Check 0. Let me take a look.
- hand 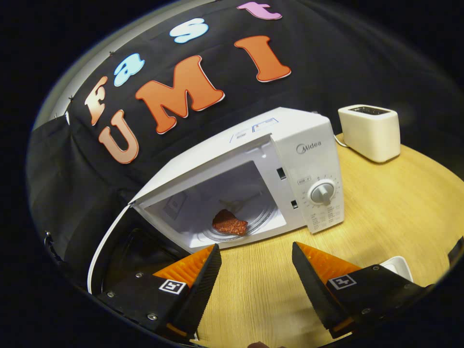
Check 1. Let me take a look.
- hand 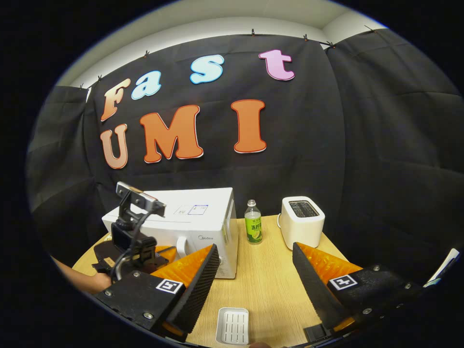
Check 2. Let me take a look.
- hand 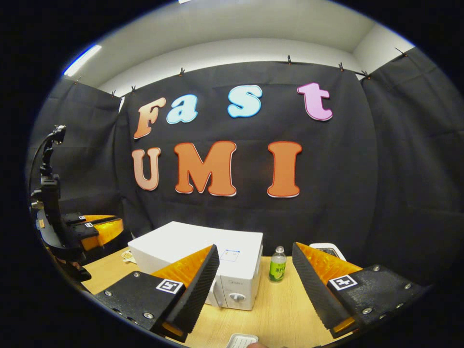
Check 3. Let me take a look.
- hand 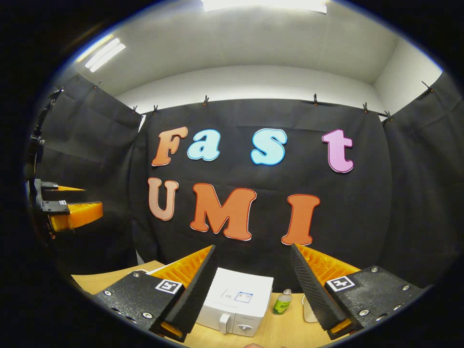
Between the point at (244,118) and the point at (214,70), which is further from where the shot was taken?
Looks like the point at (214,70).
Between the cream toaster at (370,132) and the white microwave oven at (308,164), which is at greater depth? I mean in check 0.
The cream toaster is deeper.
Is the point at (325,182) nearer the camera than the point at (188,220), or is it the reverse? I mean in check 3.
Looks like the point at (325,182).
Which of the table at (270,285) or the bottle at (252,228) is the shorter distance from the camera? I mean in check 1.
It's the table.
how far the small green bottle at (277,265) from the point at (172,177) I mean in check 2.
They're about 0.707m apart.
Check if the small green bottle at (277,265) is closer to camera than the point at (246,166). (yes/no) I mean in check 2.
Yes.
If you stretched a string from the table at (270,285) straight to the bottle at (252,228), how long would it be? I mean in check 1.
I'd say 0.249m.
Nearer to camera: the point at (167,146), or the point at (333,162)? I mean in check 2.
The nearer one is the point at (333,162).
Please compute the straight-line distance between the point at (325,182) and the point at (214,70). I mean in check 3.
Approximately 1.610m.
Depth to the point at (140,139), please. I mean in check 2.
About 0.870m from the camera.
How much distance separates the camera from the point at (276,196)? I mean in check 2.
Depth: 0.691m.
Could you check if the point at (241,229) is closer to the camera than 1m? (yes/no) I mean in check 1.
Yes.
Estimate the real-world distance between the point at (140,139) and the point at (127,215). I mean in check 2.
Approximately 0.634m.
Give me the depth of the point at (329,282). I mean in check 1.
I'd say 0.055m.
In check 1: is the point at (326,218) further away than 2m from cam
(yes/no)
No.
